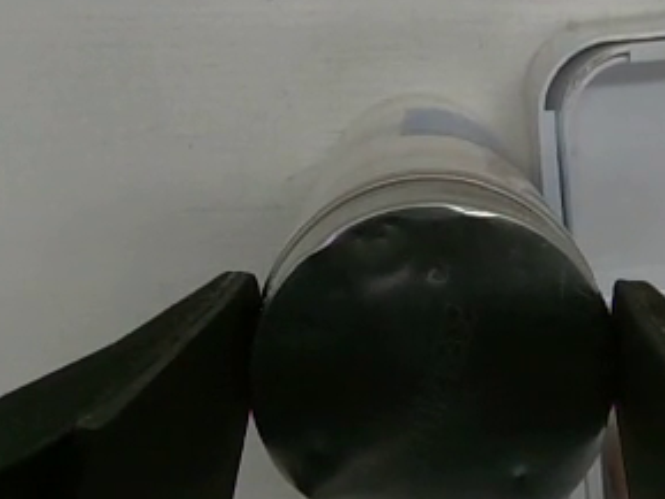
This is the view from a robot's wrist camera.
**Question:** Which is further off, the spot at (x=431, y=35) or the spot at (x=394, y=348)?
(a) the spot at (x=431, y=35) (b) the spot at (x=394, y=348)
**Answer:** a

**Question:** depth of the spot at (x=60, y=226)
(a) 17.4 cm (b) 29.3 cm
**Answer:** b

**Question:** Distance of the spot at (x=14, y=212) from the lens?
(a) 61.1 cm (b) 42.3 cm (c) 29.2 cm (d) 20.2 cm
**Answer:** c

**Question:** From the spot at (x=14, y=212), how far is the spot at (x=431, y=35)?
(a) 2.9 cm (b) 13.9 cm (c) 6.3 cm
**Answer:** b

**Question:** From the camera, how far is the spot at (x=620, y=74)?
(a) 25.9 cm (b) 5.8 cm (c) 2.7 cm (d) 12.2 cm
**Answer:** a

**Question:** Looking at this photo, what's the depth of the spot at (x=332, y=58)?
(a) 17.8 cm (b) 27.3 cm
**Answer:** b

**Question:** Find the distance between the spot at (x=205, y=86) and the spot at (x=60, y=226).
(a) 10.8 cm (b) 6.3 cm
**Answer:** b

